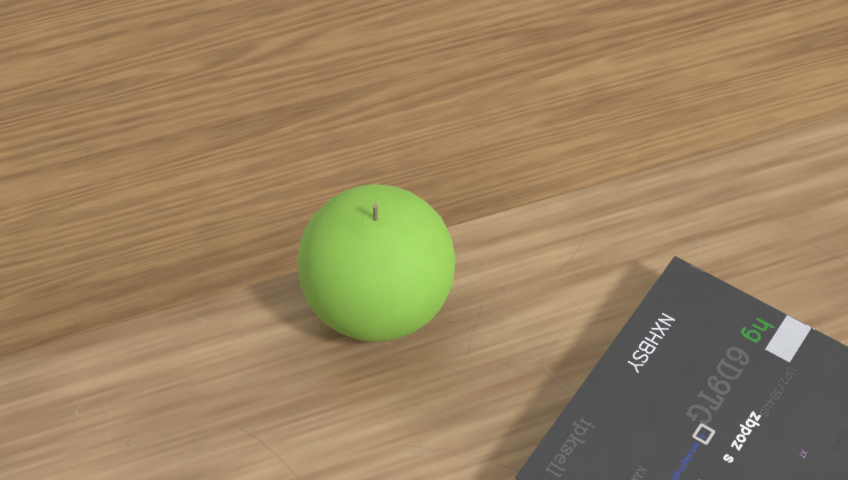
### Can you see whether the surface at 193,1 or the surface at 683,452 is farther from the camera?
The surface at 193,1.

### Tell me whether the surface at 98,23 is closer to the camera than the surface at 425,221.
No

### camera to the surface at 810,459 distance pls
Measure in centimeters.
Close to 68.4 cm.

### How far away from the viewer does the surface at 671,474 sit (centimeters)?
About 67.9 cm from the camera.

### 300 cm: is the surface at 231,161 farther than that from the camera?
No

